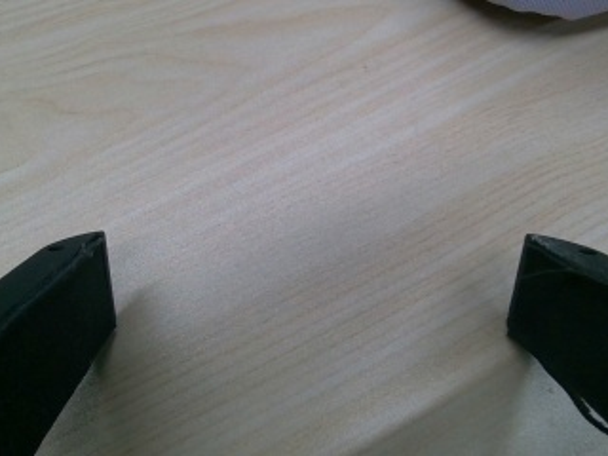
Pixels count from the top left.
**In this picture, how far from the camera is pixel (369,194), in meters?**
About 0.119m from the camera.

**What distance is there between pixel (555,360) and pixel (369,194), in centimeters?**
Around 5.9cm, point to point.

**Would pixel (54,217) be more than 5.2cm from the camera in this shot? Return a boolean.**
true

